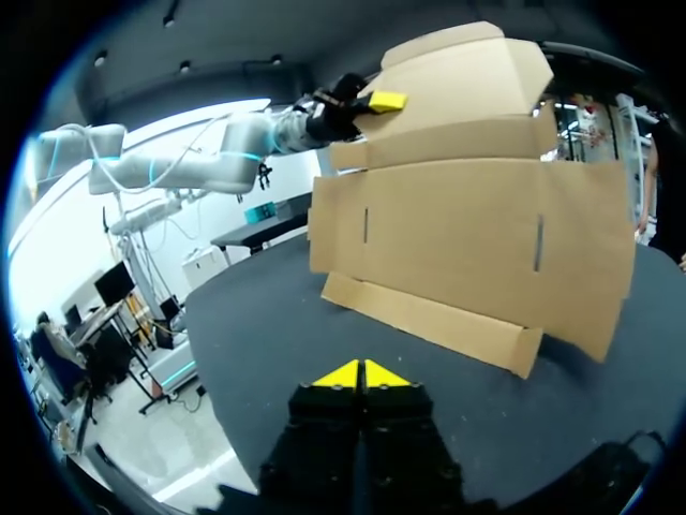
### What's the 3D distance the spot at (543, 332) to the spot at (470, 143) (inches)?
Just about 6.9 in.

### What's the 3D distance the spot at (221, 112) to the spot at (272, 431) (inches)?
Just about 135.8 in.

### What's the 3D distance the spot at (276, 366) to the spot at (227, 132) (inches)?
Just about 17.5 in.

